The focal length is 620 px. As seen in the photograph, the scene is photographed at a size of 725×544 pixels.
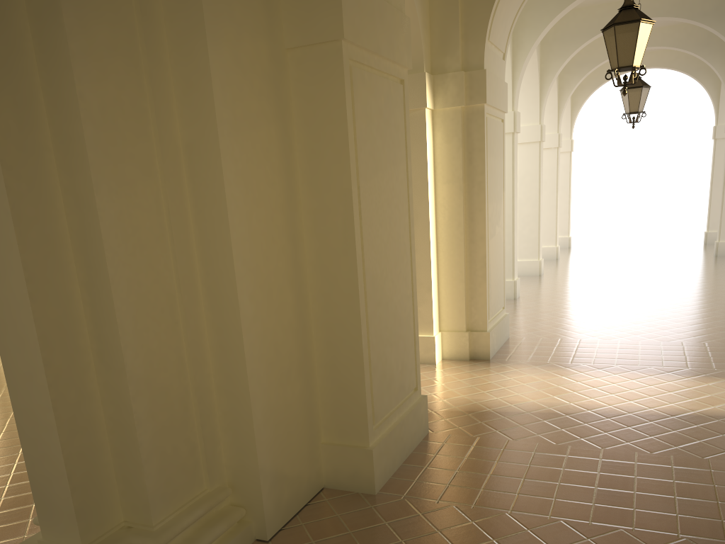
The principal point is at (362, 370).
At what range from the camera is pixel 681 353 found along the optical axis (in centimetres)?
896

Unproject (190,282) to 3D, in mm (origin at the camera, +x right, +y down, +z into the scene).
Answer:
(-1169, -599, 4222)

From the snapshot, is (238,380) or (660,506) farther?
(660,506)

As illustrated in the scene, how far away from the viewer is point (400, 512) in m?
5.03

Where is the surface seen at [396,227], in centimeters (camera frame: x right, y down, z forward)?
(31, -130, 563)

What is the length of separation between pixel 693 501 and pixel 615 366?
3.91 metres

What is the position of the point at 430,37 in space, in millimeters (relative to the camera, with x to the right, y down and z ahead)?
(919, -4477, 8338)

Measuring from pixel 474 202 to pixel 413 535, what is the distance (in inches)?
221

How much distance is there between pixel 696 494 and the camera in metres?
5.00

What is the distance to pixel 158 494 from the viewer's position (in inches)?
161

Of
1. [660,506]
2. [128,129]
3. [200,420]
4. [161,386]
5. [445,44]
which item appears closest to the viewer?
[128,129]

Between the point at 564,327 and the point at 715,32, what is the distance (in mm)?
9252

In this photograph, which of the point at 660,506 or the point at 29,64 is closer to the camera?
the point at 29,64

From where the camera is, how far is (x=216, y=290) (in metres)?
4.27

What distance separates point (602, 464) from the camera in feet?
18.5

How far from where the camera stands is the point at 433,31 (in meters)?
8.30

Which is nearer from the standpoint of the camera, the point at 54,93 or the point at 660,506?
the point at 54,93

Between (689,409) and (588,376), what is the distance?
1552 millimetres

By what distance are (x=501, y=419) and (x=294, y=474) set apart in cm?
280

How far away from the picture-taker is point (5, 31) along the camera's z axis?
323cm

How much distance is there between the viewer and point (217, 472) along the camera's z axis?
4.61m

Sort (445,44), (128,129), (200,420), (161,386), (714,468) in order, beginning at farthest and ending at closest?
(445,44) > (714,468) > (200,420) > (161,386) > (128,129)

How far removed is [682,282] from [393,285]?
11.8m
